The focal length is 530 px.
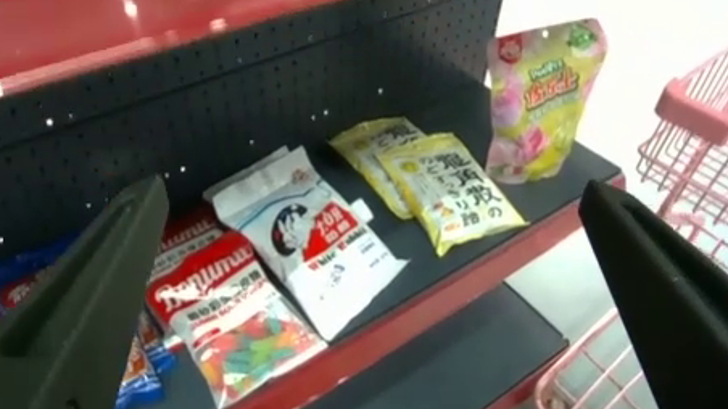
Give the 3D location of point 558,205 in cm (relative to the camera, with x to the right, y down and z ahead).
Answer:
(25.3, 0.2, 71.3)

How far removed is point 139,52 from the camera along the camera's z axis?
234 mm

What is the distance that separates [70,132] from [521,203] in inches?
21.42

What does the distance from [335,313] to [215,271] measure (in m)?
0.136

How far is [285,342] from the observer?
537 mm

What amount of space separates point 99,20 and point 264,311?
37.5 centimetres

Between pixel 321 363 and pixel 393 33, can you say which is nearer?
pixel 321 363

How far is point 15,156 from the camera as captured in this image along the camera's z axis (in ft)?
1.724

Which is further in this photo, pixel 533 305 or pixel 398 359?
pixel 533 305

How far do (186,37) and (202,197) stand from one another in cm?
47.8

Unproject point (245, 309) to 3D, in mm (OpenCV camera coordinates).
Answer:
(-123, 110, 542)

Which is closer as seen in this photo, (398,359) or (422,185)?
(422,185)

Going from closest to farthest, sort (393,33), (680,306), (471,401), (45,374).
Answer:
(45,374), (680,306), (393,33), (471,401)

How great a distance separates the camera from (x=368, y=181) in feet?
2.359

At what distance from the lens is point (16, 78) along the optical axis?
21.2cm

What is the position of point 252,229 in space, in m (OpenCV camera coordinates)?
(-0.127, 0.029, 0.596)

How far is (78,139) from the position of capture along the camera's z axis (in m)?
0.554

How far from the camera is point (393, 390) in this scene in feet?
2.941

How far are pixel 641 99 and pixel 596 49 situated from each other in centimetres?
148.9

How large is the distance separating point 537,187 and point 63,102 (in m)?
0.582

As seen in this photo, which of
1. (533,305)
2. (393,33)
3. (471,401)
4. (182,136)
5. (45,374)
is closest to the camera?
(45,374)

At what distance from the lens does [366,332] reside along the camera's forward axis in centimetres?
57.1

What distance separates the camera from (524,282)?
1.131 metres
